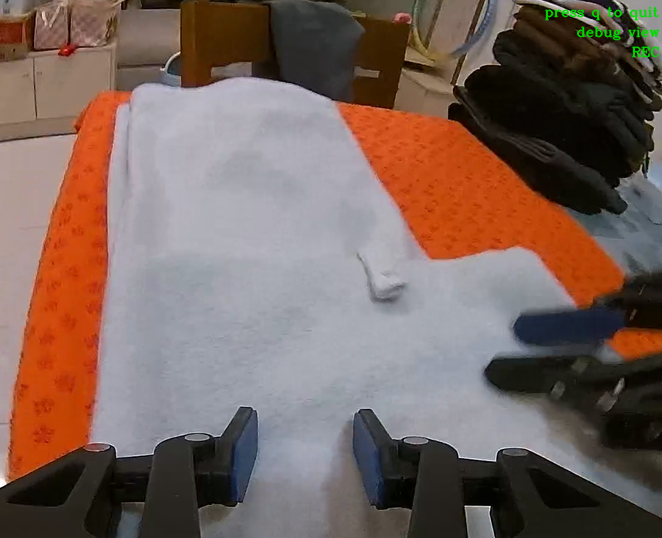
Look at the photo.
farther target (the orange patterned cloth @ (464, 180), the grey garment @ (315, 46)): the grey garment
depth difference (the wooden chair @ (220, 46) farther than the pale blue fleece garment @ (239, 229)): 30.2 cm
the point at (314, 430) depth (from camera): 14.6 cm
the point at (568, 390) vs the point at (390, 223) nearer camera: the point at (568, 390)
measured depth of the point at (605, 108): 50.1 cm
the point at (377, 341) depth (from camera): 18.4 cm
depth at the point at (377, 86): 79.2 cm
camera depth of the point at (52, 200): 151.4 cm
